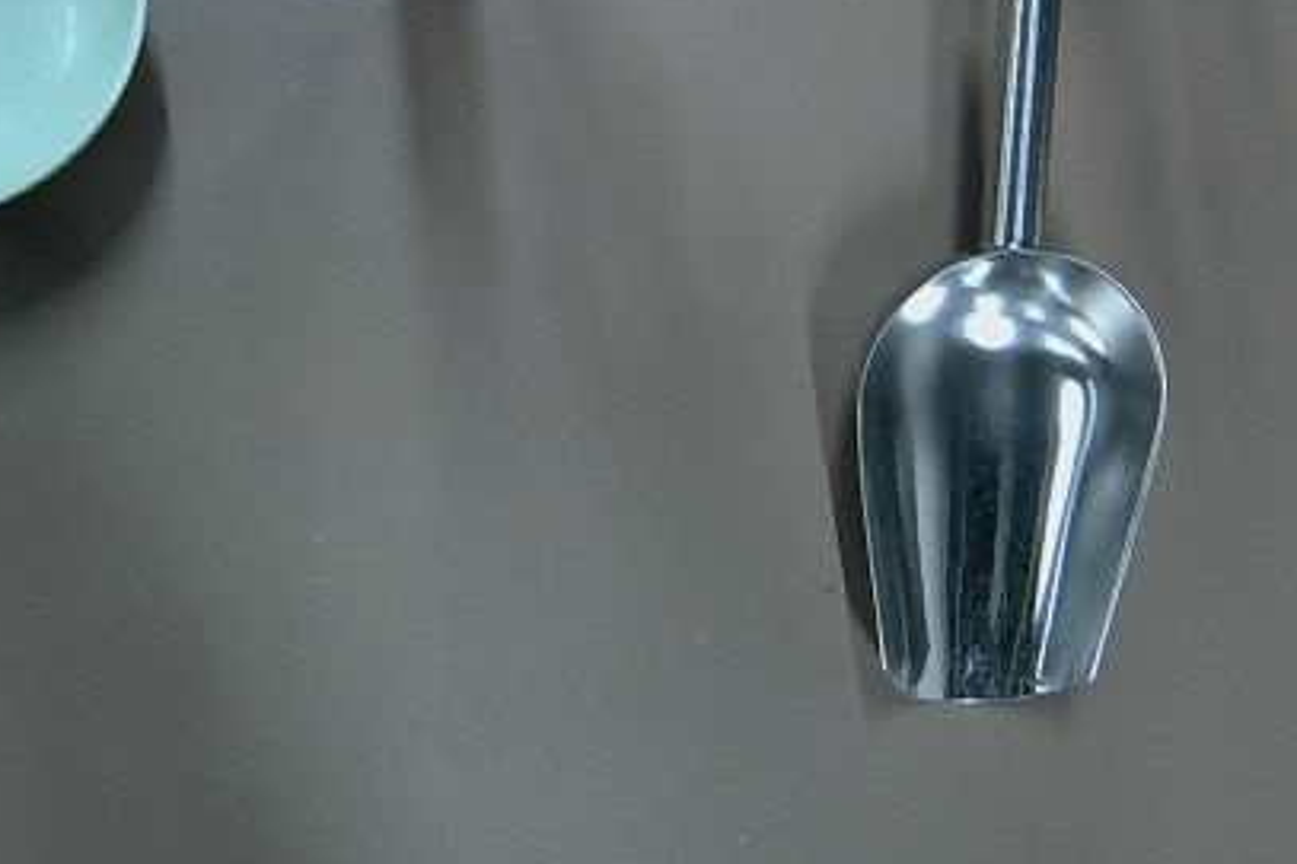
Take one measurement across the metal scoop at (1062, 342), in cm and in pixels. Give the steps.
Real size ≈ 8.4 cm
Edges: (901, 300), (1163, 369)
Size in pixels = sqrt((1163 - 901)^2 + (369 - 300)^2) = 271 px
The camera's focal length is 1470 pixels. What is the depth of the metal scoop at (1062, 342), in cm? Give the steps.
Distance = focal length * real size / size in pixels = 1470 * 8.4 / 271 = 45.6 cm
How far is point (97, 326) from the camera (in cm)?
46.1
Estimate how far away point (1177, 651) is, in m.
0.485
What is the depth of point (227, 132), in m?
0.472
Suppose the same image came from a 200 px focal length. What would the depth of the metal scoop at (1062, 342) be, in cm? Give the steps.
Distance = focal length * real size / size in pixels = 200 * 8.4 / 271 = 6.2 cm
